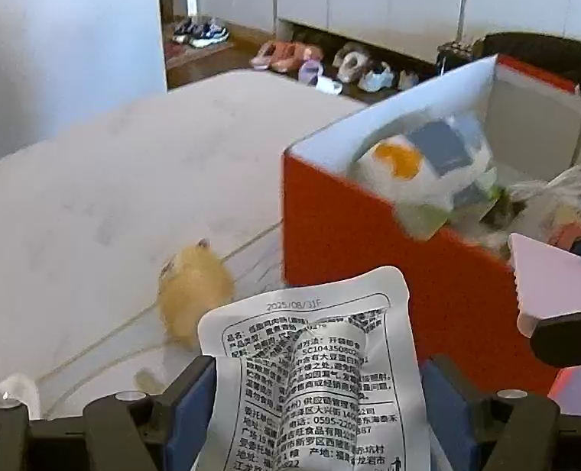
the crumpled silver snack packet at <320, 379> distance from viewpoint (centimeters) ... 14.8
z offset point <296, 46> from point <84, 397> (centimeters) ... 225.1
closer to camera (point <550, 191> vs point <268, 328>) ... point <268, 328>
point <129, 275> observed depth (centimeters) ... 42.1
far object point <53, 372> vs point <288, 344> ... point <53, 372>
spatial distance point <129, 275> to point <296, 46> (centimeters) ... 235.1
